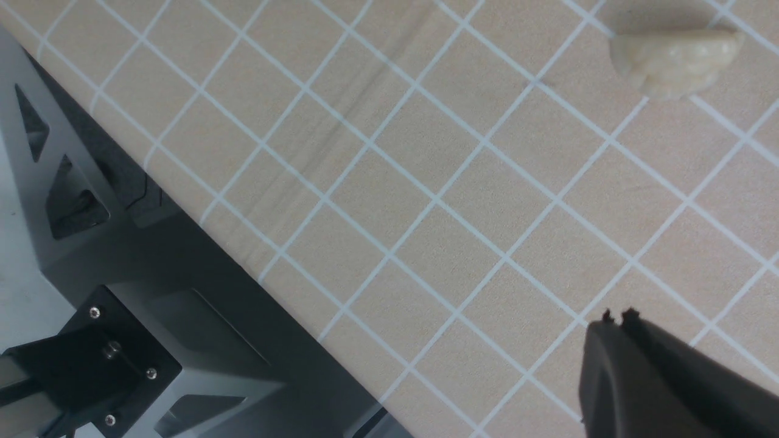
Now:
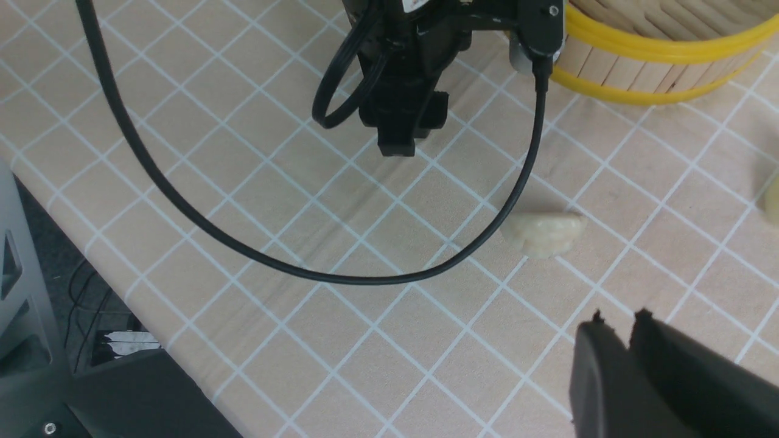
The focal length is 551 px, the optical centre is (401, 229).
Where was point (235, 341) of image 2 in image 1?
[273, 218]
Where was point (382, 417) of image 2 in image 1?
[450, 305]
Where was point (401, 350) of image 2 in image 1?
[472, 227]
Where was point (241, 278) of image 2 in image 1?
[272, 142]
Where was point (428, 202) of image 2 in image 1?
[507, 24]
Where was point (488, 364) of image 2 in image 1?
[583, 244]
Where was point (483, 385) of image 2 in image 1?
[576, 270]
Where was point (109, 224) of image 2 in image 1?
[109, 78]
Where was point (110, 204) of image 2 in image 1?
[105, 52]
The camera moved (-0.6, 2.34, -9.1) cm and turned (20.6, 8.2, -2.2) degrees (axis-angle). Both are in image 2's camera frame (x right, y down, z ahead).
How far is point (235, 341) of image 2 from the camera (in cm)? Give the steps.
In image 1: (273, 218)
Lens distortion: small
Without the rotation = (273, 218) rotated by (-20.6, -8.2, 2.2) degrees = (171, 421)
Disparity in y = 421 - 341 = 80 px
Pixels from centre = 421 - 229 = 192 px
Depth = (focal length * move down - pixels from centre * move ahead) / disparity = (551 * 2.34 - 192 * (-9.1)) / 80 = (1289.34 - (-1747.2)) / 80 = 3036.54 / 80 = 38.0 cm
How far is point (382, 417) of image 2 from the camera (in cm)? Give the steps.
In image 1: (450, 305)
Lens distortion: small
Without the rotation = (450, 305) rotated by (-20.6, -8.2, 2.2) degrees = (364, 528)
Disparity in y = 528 - 417 = 111 px
Pixels from centre = 528 - 229 = 299 px
Depth = (focal length * move down - pixels from centre * move ahead) / disparity = (551 * 2.34 - 299 * (-9.1)) / 111 = (1289.34 - (-2720.9)) / 111 = 4010.24 / 111 = 36.1 cm
